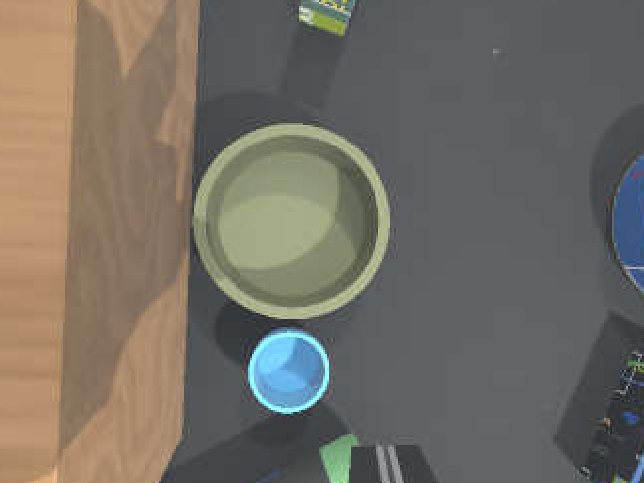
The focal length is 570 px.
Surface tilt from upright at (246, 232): 90°
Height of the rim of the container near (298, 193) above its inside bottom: 27 mm
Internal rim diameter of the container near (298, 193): 69 mm
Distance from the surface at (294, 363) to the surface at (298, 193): 75 mm
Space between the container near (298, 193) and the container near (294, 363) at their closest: 6 mm
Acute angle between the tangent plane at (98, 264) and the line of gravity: 0°
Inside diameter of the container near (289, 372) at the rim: 29 mm
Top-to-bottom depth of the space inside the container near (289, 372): 21 mm
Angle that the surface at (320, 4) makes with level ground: 90°
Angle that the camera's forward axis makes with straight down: 4°
